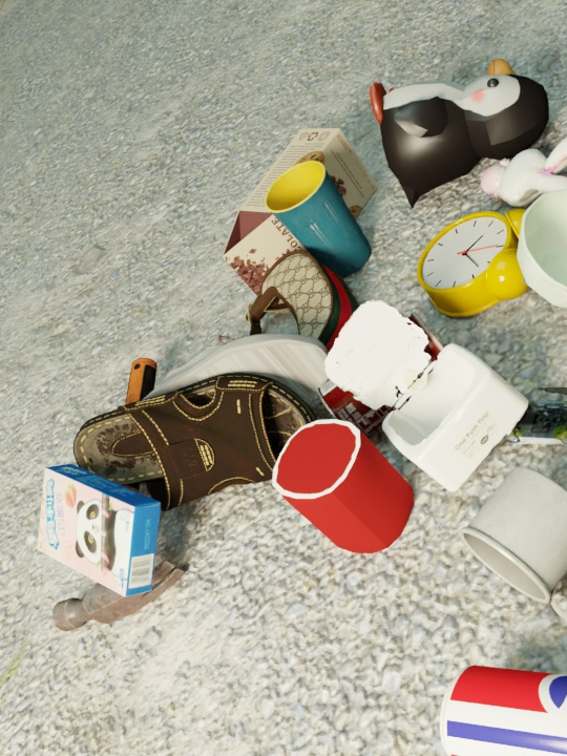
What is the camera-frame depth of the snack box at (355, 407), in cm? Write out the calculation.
Edge pixels: (335, 418), (436, 336)
True size parallel to the image plane ≈ 12.3 cm
Apparent size = √((436 − 335)² + (418 − 336)²) = 130 px
Focal length ≈ 960 px
Distance = focal length × true size / apparent size = 960 × 12.3 / 130 = 90.8 cm
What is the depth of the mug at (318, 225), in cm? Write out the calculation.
Edge pixels: (286, 170), (351, 274)
True size parallel to the image plane ≈ 13.8 cm
Apparent size = √((351 − 286)² + (274 − 170)²) = 123 px
Distance = focal length × true size / apparent size = 960 × 13.8 / 123 = 107.7 cm
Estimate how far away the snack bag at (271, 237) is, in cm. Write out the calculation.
Edge pixels: (223, 258), (358, 156)
True size parallel to the image plane ≈ 20.3 cm
Apparent size = √((358 − 223)² + (258 − 156)²) = 169 px
Distance = focal length × true size / apparent size = 960 × 20.3 / 169 = 115.3 cm
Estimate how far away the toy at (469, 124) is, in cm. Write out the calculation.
Edge pixels: (387, 163), (543, 87)
True size parallel to the image plane ≈ 19.5 cm
Apparent size = √((543 − 387)² + (163 − 87)²) = 174 px
Distance = focal length × true size / apparent size = 960 × 19.5 / 174 = 107.6 cm
